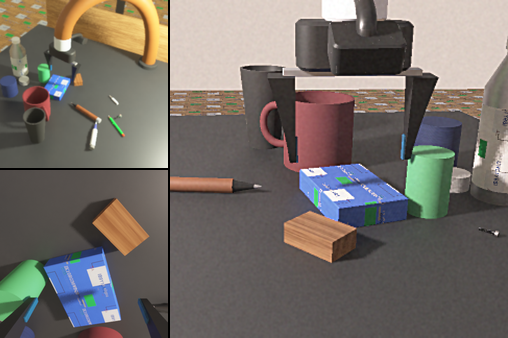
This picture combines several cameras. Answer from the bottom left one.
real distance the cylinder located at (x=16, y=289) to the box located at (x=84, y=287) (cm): 7.7
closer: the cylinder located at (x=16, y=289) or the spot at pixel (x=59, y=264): cylinder located at (x=16, y=289)
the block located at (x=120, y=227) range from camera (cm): 13.9
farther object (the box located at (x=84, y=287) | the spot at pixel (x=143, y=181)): box located at (x=84, y=287)
